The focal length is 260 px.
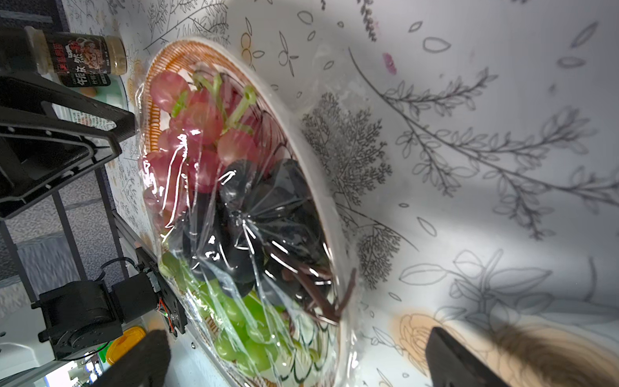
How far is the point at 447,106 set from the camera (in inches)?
3.60

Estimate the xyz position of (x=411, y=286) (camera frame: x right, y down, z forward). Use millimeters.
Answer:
(43, 38, 117)

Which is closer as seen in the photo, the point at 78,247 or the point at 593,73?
the point at 593,73

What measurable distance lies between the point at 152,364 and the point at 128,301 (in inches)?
15.79

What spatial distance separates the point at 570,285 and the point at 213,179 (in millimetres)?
132

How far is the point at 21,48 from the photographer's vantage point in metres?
0.223

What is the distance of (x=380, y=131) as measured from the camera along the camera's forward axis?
4.29 inches

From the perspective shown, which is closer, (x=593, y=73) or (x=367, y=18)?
(x=593, y=73)

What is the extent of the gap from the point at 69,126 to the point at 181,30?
99 mm

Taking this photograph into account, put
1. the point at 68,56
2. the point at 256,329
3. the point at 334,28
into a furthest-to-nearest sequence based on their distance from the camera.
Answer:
the point at 68,56 > the point at 256,329 > the point at 334,28

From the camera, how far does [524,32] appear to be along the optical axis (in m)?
0.075

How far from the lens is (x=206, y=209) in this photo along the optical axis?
0.126 meters

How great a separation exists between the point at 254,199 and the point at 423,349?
0.097 metres

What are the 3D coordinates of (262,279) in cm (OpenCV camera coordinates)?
(-2.0, 3.4, 11.1)

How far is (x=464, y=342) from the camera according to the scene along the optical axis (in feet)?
0.354

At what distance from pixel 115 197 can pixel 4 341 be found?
11.73 inches

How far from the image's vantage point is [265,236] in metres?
0.107

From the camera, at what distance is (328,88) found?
0.120 m

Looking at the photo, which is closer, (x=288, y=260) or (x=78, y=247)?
(x=288, y=260)

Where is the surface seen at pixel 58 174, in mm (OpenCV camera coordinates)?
(-166, -12, 162)

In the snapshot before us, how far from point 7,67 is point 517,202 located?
15.03 inches

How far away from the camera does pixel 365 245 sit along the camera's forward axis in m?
0.128

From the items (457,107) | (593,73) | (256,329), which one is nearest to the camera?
(593,73)
